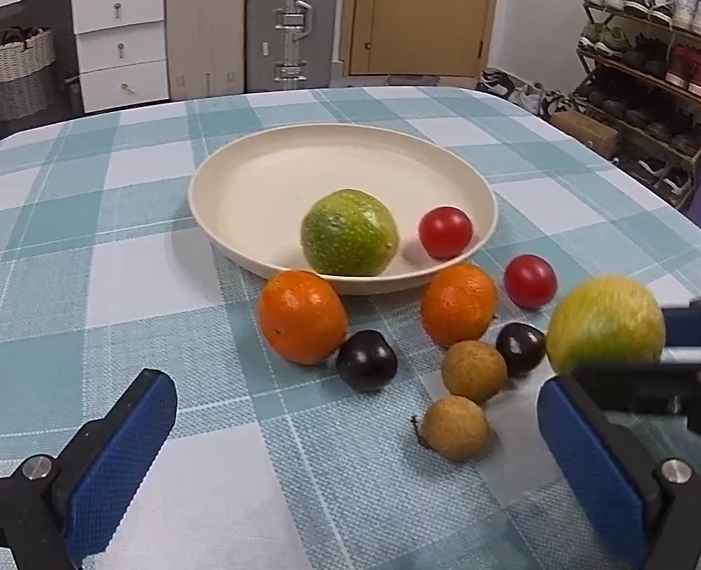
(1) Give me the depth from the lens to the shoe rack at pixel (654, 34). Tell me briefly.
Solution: About 1.222 m from the camera.
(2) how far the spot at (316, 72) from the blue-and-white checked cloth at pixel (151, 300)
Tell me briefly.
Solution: My estimate is 1.609 m.
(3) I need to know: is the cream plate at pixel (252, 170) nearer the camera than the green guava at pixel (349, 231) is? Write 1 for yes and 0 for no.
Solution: 0
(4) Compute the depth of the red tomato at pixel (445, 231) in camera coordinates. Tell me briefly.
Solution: Around 0.246 m.
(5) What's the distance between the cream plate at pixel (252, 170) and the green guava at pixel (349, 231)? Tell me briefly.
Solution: I'd say 0.144 m.
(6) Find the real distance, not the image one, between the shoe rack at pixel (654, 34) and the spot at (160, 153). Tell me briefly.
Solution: Estimated: 1.833 m.
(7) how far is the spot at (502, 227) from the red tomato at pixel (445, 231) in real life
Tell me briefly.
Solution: Estimated: 0.080 m.
